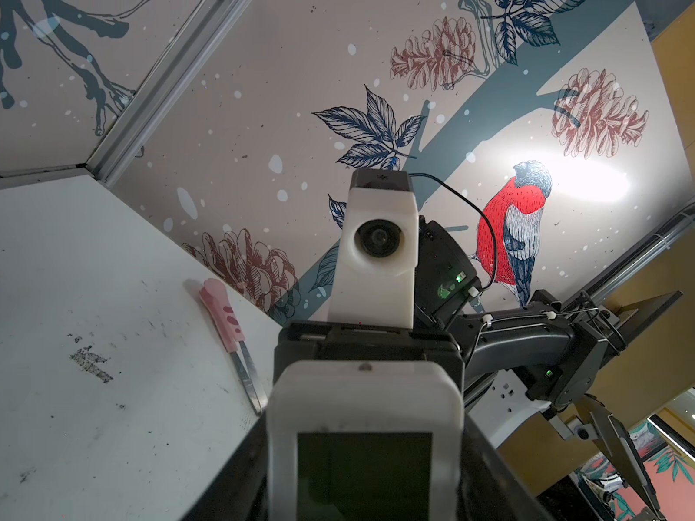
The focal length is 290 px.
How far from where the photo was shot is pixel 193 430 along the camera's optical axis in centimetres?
37.3

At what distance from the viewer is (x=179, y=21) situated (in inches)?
19.32

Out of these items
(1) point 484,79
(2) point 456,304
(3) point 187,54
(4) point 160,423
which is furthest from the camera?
(1) point 484,79

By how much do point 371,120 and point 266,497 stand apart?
23.96 inches

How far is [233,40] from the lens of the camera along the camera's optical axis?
53.7 cm

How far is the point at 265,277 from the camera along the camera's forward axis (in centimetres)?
70.6

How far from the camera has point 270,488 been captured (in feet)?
0.259

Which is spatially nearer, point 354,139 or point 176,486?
point 176,486

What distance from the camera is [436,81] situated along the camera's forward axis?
565mm

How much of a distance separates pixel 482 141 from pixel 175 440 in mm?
697

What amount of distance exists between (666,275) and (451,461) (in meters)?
1.043

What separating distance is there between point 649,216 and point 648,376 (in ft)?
1.565

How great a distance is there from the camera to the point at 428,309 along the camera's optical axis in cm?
23.8

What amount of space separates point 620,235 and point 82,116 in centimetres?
114.2

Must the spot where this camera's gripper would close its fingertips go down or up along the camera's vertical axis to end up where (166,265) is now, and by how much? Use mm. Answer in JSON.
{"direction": "up", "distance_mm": 42}

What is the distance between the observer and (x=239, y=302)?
0.610 meters

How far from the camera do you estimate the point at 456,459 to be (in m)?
0.080

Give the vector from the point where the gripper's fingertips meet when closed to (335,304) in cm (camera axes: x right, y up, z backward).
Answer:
(-1.0, 2.6, -6.8)

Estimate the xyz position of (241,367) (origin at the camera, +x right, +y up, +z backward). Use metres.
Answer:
(-0.169, -0.161, -0.486)

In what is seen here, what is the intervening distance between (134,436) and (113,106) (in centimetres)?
49.5

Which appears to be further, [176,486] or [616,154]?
[616,154]

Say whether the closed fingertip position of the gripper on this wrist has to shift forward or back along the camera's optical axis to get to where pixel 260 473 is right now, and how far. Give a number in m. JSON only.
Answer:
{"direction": "back", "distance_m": 0.020}

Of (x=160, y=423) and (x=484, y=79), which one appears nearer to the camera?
(x=160, y=423)

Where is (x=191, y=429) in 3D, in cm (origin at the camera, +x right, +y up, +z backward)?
(-18.9, -19.2, -37.2)

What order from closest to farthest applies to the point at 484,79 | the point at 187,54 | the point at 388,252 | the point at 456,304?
the point at 388,252 < the point at 456,304 < the point at 187,54 < the point at 484,79

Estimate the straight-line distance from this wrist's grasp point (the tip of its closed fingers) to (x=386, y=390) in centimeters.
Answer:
2.4

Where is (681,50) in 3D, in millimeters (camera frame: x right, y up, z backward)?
(684, 401, -552)
